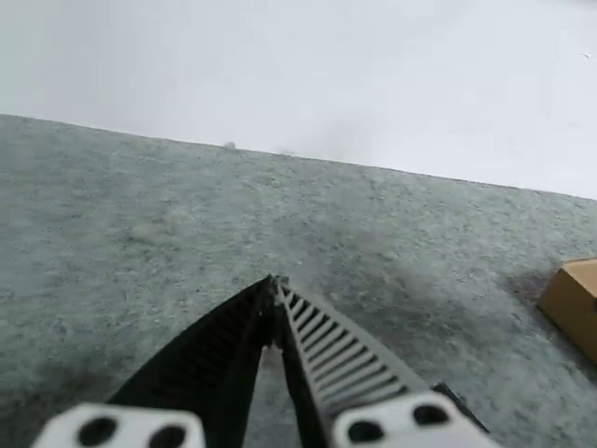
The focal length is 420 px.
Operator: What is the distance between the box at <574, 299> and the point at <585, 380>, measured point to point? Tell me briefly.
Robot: Around 5.5 centimetres, point to point.
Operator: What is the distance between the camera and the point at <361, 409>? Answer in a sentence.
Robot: I'd estimate 7.9 centimetres.
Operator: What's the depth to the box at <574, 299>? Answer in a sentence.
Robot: Its depth is about 29.9 centimetres.
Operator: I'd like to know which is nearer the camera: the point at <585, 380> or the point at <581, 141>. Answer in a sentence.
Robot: The point at <585, 380> sits closer.
